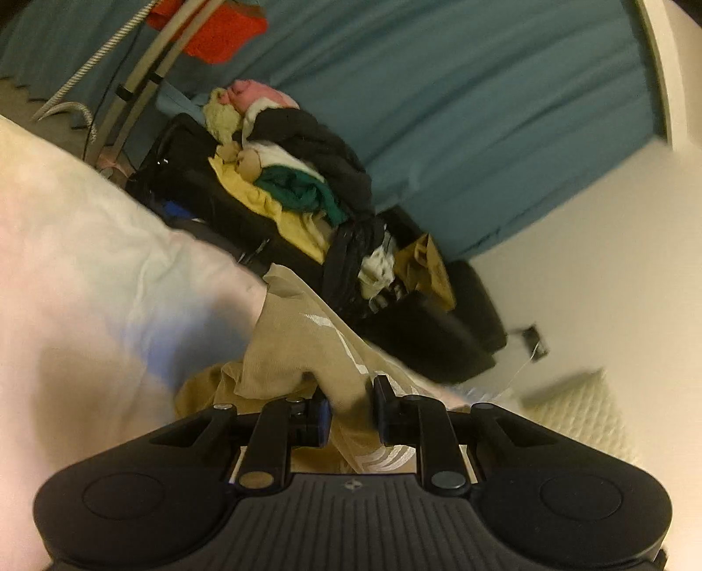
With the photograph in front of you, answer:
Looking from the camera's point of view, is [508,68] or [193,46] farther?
[508,68]

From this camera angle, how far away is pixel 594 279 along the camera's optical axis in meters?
1.338

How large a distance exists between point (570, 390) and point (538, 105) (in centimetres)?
132.3

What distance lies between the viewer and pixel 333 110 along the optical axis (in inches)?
47.70

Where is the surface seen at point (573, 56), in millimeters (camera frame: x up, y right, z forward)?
(1107, 1011, 956)

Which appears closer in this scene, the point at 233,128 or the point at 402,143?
the point at 233,128

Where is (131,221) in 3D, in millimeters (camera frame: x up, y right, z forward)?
(88, -263, 319)

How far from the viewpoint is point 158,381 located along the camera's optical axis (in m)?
0.274

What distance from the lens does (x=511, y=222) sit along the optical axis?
159.3 centimetres

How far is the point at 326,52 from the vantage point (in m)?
1.041

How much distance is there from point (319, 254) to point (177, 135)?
608 mm

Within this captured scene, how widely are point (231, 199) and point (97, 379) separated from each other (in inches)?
29.29

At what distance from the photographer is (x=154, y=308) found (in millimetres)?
307

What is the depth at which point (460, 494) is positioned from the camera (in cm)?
5.4

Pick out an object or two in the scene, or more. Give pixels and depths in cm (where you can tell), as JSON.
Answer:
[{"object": "red cloth", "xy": [211, 30], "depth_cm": 65.2}, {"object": "tan garment", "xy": [290, 343]}, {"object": "black open suitcase", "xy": [245, 211], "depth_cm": 89.6}, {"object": "white bed", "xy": [87, 272], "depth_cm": 25.2}]

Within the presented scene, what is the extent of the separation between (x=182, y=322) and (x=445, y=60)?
1.350 meters

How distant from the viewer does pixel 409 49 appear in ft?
3.389

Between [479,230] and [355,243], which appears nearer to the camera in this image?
[355,243]
